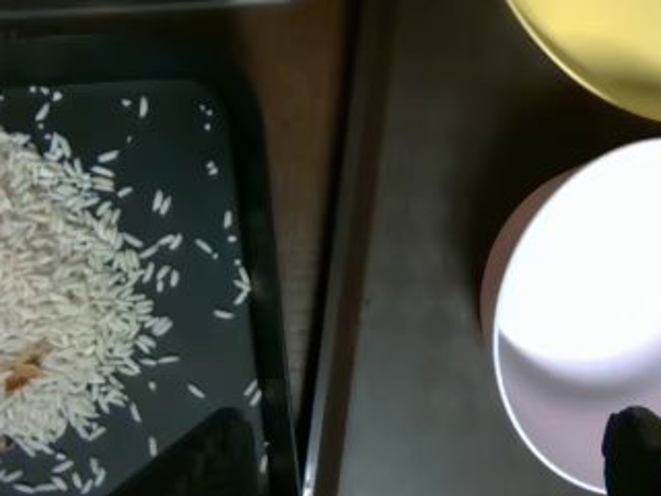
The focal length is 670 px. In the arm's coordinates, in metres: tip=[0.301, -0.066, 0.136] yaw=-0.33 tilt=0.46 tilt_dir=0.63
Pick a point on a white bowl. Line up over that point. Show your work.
White bowl: at (649, 280)
Where the gripper would land: (310, 269)
Gap right in the picture ≈ 0.135 m
Gap up in the picture ≈ -0.010 m
Picture right, in the arm's axes = (cos(yaw), sin(yaw)) = (cos(-0.33), sin(-0.33)) = (0.946, -0.324)
Picture up, in the arm's axes = (-sin(yaw), cos(yaw)) = (0.324, 0.946)
Move = gap right × picture right + gap up × picture up = 0.135 × (0.946, -0.324) + (-0.010) × (0.324, 0.946) = (0.124, -0.053) m
New position = tip + move = (0.301, -0.066) + (0.124, -0.053) = (0.425, -0.119) m
Length of the move = √(0.124² + (-0.053)²) = 0.135 m
Lined up before moving (within 0.02 m)? 0.135 ≥ 0.02, so no
